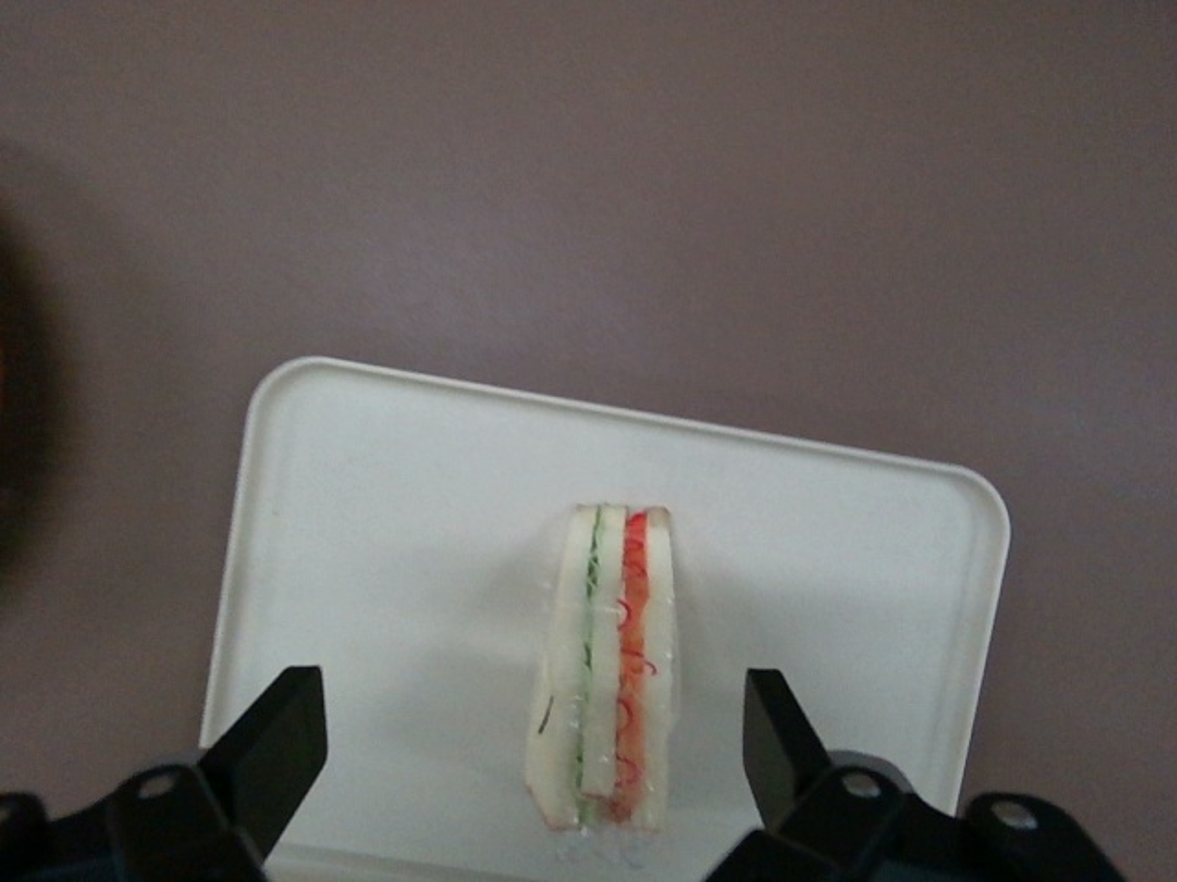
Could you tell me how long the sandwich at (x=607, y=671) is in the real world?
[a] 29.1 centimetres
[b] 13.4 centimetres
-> b
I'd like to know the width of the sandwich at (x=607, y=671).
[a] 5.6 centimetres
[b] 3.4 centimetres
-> a
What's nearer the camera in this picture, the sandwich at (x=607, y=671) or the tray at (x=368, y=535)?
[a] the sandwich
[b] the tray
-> a
